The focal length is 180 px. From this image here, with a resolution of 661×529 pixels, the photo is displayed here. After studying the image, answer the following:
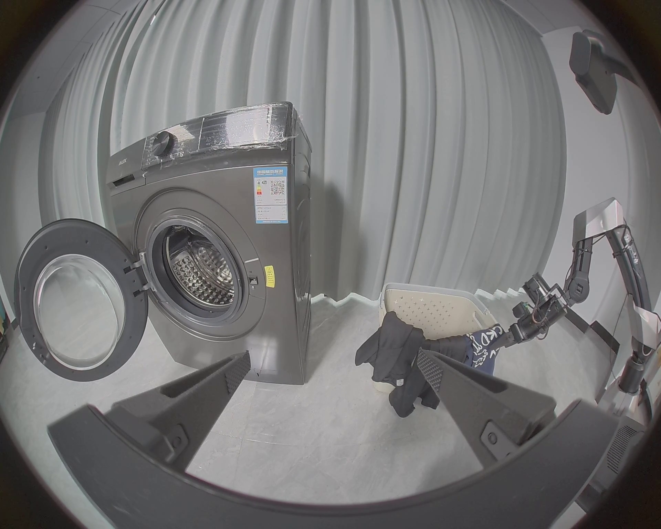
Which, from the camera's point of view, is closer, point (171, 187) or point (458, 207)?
point (171, 187)

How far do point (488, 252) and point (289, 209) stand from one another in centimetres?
136.4

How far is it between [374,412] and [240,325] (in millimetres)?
545

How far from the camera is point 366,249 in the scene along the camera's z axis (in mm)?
1042

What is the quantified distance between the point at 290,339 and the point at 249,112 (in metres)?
0.553

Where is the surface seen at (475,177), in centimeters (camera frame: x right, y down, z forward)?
(86.7, -51.3, 82.2)

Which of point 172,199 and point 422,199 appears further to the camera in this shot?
point 422,199

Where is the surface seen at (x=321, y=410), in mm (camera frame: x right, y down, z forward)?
(-32, 518, 517)

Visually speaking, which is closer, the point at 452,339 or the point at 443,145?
the point at 452,339

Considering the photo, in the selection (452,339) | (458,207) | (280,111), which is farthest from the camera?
(458,207)

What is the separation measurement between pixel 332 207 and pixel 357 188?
0.547ft

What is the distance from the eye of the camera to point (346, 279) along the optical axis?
3.548 ft

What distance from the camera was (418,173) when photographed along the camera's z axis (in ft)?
2.714

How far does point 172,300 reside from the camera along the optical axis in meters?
0.444

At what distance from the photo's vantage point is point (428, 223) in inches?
38.86

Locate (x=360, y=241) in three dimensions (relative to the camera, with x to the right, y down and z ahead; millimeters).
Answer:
(179, -129, 1045)

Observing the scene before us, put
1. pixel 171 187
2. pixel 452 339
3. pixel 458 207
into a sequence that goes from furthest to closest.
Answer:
pixel 458 207 > pixel 452 339 > pixel 171 187

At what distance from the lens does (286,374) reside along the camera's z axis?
0.558 m

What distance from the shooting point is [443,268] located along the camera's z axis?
1.103 metres

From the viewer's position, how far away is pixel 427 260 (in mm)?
1059

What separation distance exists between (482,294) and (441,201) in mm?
919

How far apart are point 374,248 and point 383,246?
5.4cm

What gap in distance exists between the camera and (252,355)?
1.693ft
